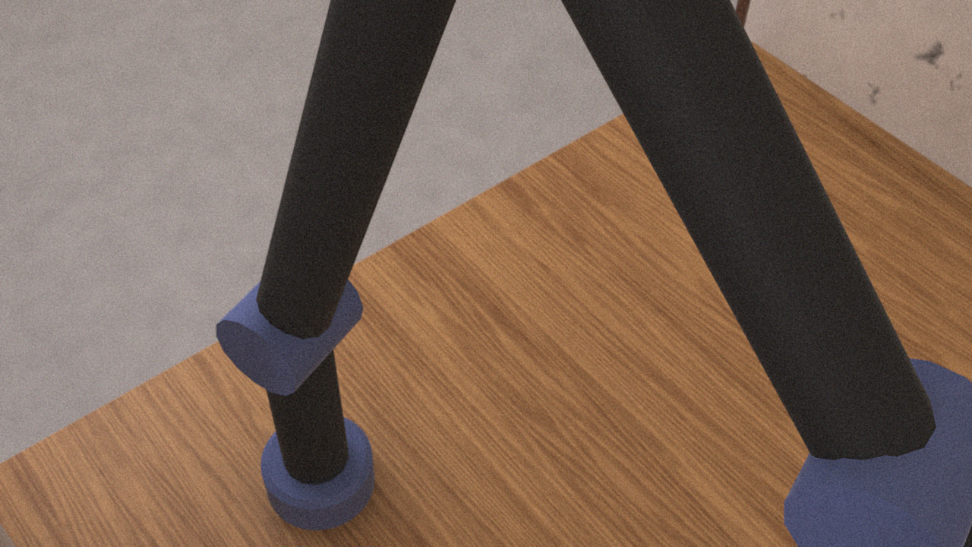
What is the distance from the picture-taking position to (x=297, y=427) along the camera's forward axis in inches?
24.67

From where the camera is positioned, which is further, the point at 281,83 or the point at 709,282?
the point at 281,83

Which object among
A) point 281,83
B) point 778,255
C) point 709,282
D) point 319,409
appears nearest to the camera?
point 778,255

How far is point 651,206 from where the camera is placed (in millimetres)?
883

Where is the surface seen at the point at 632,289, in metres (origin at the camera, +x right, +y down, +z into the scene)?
(0.110, 0.012, 0.826)

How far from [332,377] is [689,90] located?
36.2 centimetres

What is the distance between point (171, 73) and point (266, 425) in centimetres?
136.0

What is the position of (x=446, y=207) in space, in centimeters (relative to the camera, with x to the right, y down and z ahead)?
(-6.4, -10.6, 175.7)

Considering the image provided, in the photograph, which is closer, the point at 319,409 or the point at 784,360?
the point at 784,360

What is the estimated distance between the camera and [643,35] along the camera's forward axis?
0.294 m

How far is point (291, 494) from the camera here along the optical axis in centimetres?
67.1

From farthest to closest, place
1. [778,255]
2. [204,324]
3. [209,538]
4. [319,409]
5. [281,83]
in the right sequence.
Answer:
1. [281,83]
2. [204,324]
3. [209,538]
4. [319,409]
5. [778,255]

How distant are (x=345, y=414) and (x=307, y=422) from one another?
0.418ft

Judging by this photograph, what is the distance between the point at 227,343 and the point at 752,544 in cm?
35.1

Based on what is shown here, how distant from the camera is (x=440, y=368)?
776 millimetres

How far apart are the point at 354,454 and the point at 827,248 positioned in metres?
0.431

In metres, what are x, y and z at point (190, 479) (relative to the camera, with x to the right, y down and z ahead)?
(-0.192, 0.134, 0.716)

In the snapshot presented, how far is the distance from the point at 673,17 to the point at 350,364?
0.524 meters

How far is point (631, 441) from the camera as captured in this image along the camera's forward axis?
74.1 cm

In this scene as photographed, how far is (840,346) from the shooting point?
1.059 ft

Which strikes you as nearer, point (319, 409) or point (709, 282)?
point (319, 409)

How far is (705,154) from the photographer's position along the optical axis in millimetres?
305

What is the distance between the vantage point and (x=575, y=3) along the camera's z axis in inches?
11.81
